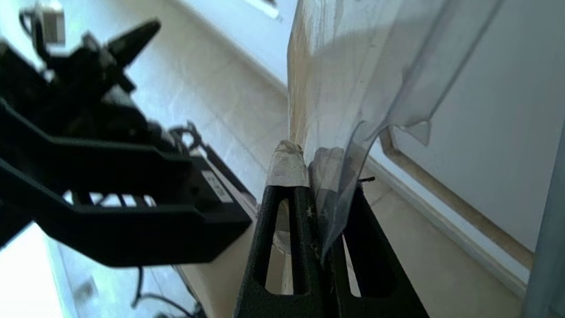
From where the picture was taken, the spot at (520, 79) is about 72.5 centimetres away.
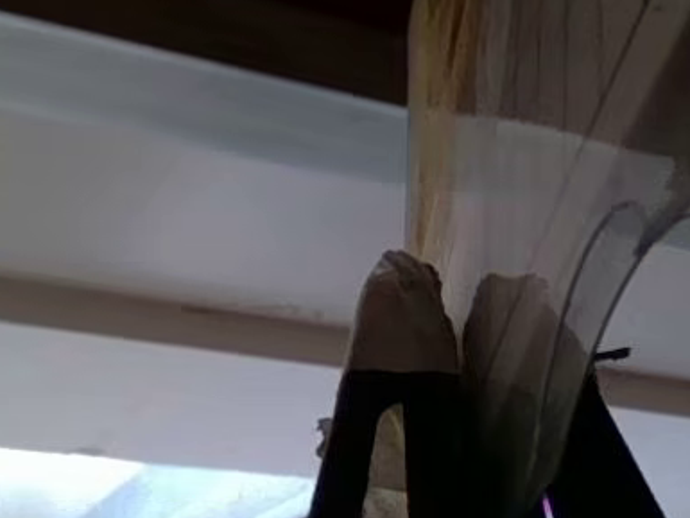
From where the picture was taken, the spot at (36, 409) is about 112.5 centimetres away.
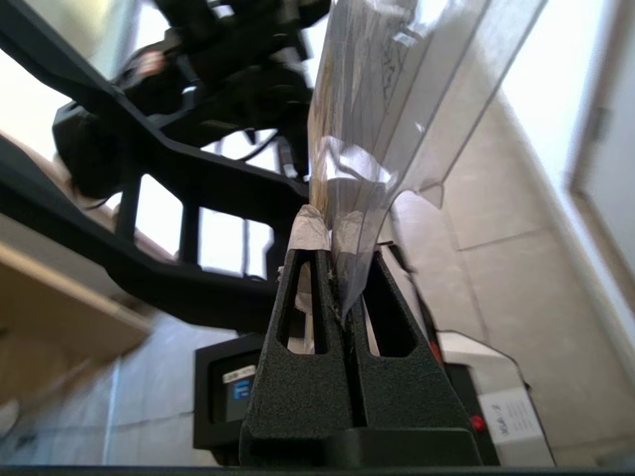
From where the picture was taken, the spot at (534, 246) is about 135.1 centimetres away.
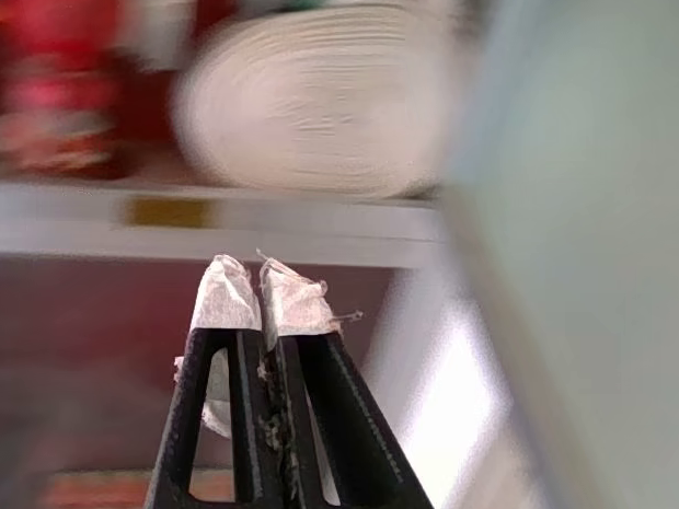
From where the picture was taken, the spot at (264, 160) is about 70.7 centimetres away.
